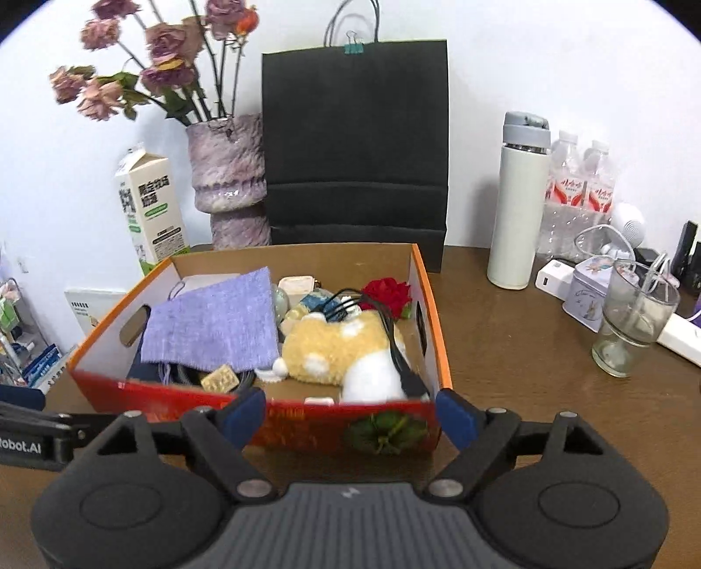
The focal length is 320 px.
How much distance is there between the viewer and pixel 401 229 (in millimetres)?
430

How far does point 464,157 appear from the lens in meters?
0.45

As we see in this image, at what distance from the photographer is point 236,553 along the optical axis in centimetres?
3.8

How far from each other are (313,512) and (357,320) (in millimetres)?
220

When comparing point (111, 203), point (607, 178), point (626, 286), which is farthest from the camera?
point (111, 203)

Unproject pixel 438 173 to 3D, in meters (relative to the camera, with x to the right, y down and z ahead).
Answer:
(0.113, -0.178, 0.372)

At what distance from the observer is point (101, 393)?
0.22 meters

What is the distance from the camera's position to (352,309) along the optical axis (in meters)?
0.34

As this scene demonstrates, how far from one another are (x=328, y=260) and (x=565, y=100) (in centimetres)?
46.1

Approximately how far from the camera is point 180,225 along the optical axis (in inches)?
17.46

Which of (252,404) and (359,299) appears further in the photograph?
(359,299)

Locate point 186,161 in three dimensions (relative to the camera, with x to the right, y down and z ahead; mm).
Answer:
(-320, -305, 533)

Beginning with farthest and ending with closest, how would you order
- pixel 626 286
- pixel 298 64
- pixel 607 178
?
pixel 607 178, pixel 298 64, pixel 626 286

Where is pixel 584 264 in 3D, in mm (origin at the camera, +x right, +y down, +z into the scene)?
(303, -67, 337)

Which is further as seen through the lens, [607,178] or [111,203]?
[111,203]

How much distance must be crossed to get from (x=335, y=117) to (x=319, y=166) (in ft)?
0.24

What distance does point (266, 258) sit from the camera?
1.267ft

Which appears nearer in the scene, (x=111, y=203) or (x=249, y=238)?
(x=249, y=238)

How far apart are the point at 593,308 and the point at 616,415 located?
14.5 centimetres

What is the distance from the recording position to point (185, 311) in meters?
0.30

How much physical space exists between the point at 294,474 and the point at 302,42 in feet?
1.86

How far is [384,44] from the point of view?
0.30 meters

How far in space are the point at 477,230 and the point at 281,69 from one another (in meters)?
0.40
